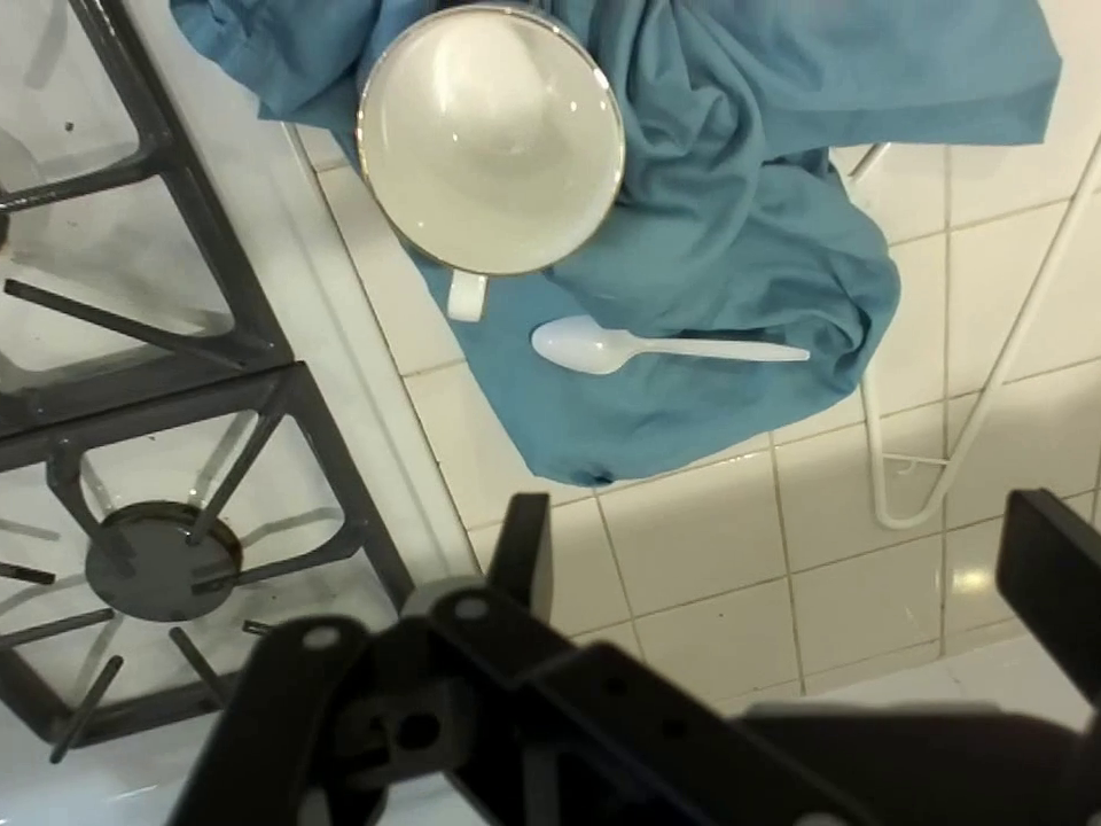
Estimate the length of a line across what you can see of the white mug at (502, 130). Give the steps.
Physical size: about 9.0 cm
Opposite edges: (385, 215), (595, 65)
Size in pixels = sqrt((595 - 385)^2 + (215 - 65)^2) = 258 px
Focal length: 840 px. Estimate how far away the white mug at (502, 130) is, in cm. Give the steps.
Distance from the camera = focal length * physical size / size in pixels = 840 * 9.0 / 258 = 29.3 cm
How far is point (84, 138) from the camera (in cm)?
38.1
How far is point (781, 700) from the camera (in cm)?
64.9
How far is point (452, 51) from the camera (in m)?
0.283
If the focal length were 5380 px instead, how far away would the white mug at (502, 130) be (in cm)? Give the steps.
Distance from the camera = focal length * physical size / size in pixels = 5380 * 9.0 / 258 = 187.7 cm
